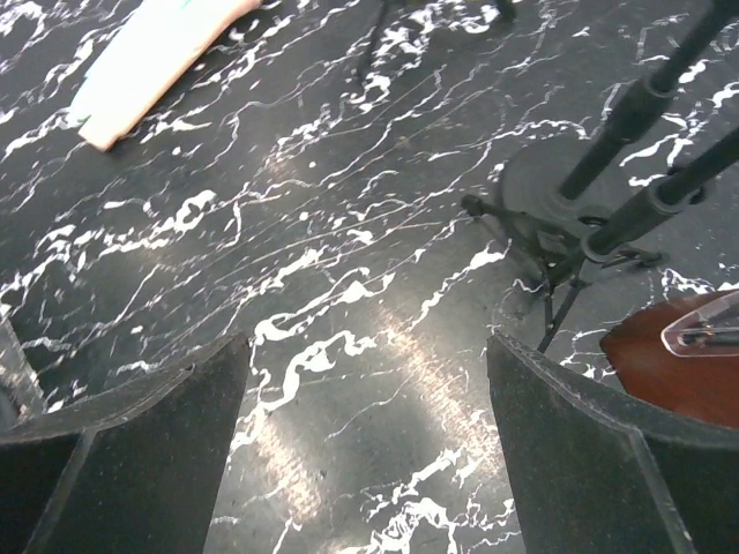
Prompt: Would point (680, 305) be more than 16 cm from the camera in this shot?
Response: Yes.

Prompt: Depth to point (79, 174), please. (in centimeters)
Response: Approximately 40.8 cm.

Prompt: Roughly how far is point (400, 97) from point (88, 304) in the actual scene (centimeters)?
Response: Approximately 32.6 cm.

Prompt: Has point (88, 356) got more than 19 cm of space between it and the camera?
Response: Yes.

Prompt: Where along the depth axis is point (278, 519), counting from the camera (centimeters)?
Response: Approximately 32.9 cm.

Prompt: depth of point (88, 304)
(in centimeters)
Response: Approximately 37.7 cm.

